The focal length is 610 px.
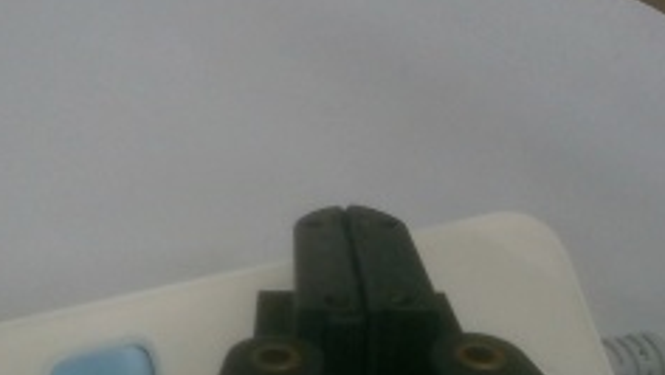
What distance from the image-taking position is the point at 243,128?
16.2 centimetres

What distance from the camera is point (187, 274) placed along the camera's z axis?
14.7 cm

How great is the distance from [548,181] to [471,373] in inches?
4.25

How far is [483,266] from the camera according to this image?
0.405 ft

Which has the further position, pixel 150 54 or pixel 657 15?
pixel 657 15

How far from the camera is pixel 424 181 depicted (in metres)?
0.162

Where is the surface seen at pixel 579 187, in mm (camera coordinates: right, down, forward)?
(65, 0, 166)

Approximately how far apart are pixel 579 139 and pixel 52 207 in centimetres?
14.0

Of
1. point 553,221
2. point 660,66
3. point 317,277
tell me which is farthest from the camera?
point 660,66

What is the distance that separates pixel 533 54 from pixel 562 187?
4.0cm

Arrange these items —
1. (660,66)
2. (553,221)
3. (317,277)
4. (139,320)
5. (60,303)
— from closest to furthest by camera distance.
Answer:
1. (317,277)
2. (139,320)
3. (60,303)
4. (553,221)
5. (660,66)

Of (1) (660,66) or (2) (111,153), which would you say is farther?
(1) (660,66)

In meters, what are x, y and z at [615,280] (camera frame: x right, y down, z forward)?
(0.071, 0.024, 0.158)

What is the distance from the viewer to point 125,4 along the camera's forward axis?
0.172 meters

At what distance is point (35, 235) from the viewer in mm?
146

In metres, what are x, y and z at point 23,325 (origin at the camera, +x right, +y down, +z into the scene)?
(-0.057, 0.026, 0.109)

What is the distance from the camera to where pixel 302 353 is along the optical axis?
0.072 m

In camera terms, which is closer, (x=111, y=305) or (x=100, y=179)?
(x=111, y=305)

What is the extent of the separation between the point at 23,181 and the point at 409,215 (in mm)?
99

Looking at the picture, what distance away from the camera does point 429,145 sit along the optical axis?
16.6 cm

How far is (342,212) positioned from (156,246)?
0.060 meters

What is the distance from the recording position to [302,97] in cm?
16.7
